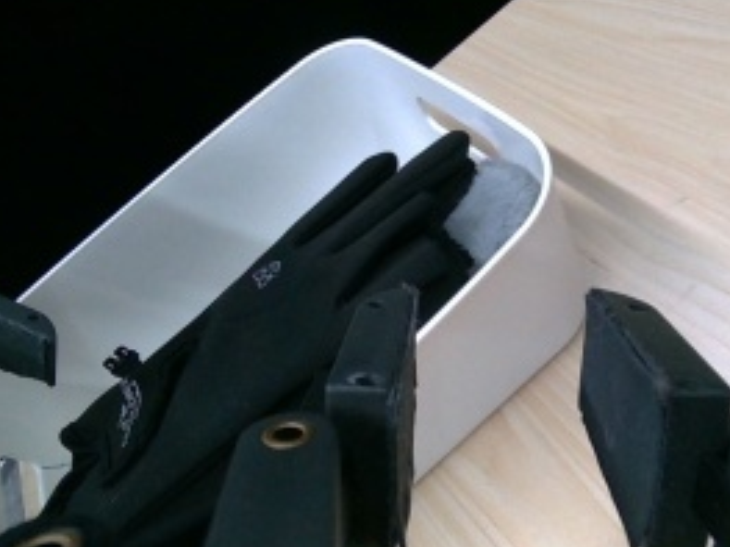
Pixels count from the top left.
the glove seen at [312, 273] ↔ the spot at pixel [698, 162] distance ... 20.5 cm.
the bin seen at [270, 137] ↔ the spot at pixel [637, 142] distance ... 20.4 cm.
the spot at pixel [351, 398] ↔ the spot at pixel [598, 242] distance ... 25.3 cm.
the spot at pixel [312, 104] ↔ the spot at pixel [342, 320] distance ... 17.6 cm.
